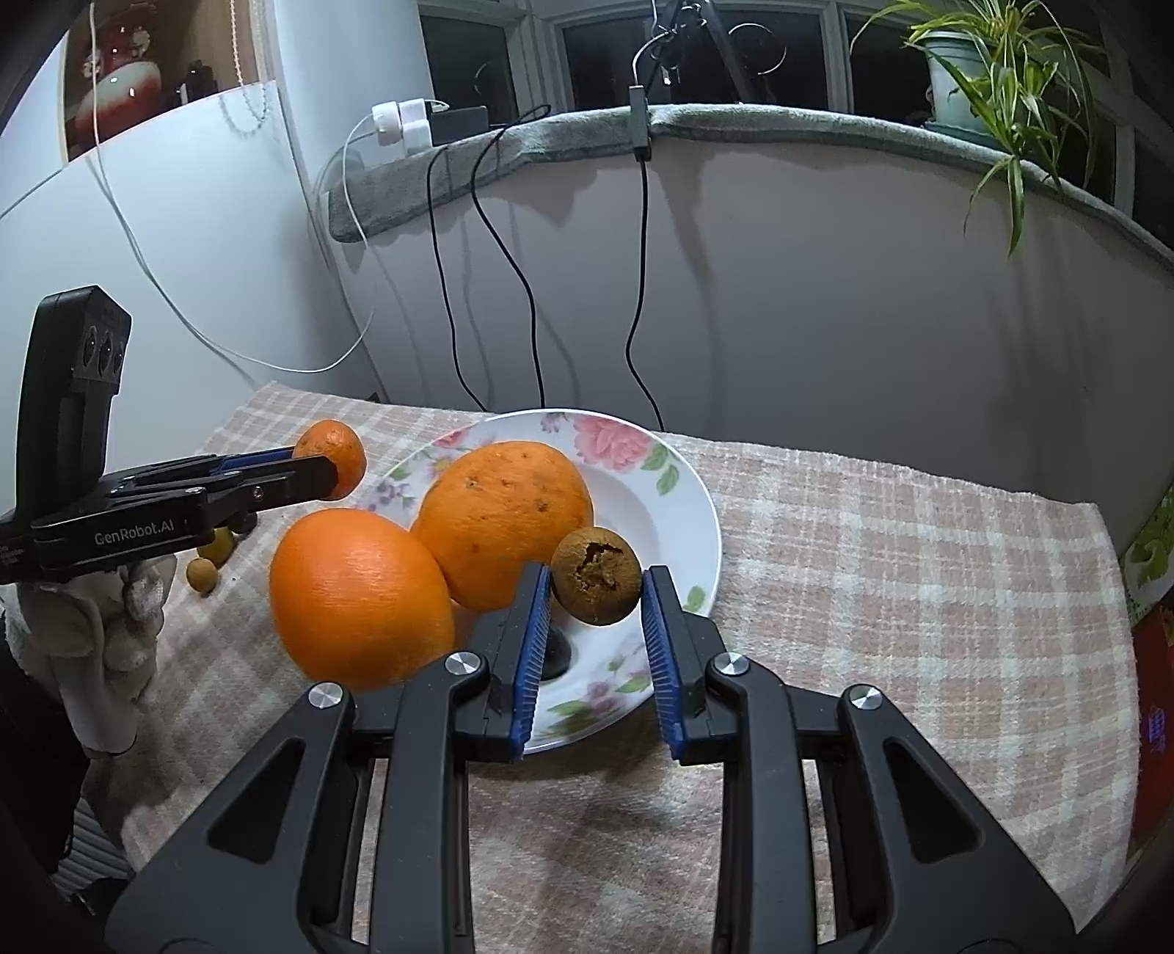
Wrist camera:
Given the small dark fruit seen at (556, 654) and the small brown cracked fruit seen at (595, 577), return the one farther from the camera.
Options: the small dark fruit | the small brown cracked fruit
the small dark fruit
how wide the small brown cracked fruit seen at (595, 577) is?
0.023 meters
